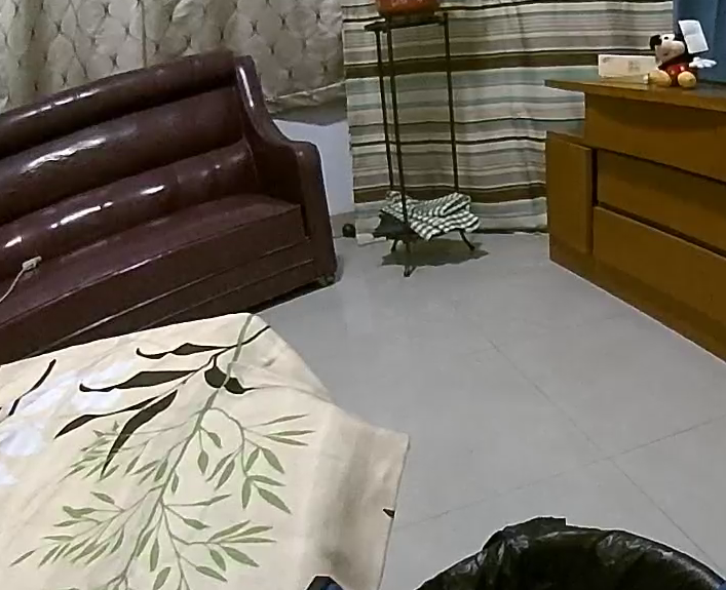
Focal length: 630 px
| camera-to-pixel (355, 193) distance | 2.81 metres. |
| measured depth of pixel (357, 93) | 2.68 metres. |
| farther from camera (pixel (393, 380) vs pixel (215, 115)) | Pixel (215, 115). |
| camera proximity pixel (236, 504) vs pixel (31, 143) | Pixel (236, 504). |
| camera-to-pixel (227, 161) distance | 2.53 metres. |
